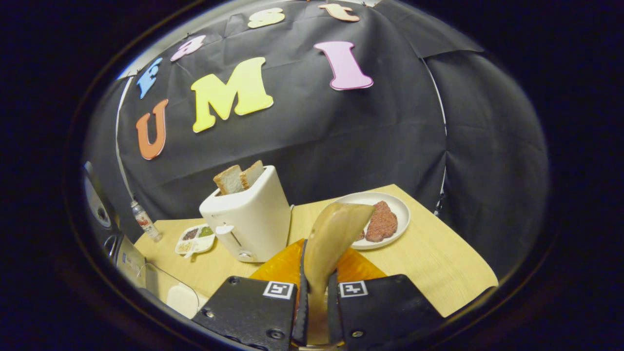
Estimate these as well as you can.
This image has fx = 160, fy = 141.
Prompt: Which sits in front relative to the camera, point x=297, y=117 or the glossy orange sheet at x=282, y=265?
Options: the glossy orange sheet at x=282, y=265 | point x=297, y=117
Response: the glossy orange sheet at x=282, y=265

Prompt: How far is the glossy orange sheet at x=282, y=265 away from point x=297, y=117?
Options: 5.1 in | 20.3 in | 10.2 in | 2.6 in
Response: 20.3 in

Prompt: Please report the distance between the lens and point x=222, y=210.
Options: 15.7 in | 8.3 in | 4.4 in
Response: 8.3 in

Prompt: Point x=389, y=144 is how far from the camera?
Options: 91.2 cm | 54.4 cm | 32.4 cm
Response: 54.4 cm

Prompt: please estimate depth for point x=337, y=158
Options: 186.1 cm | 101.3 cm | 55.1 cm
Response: 55.1 cm

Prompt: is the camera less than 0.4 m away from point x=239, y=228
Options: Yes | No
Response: Yes

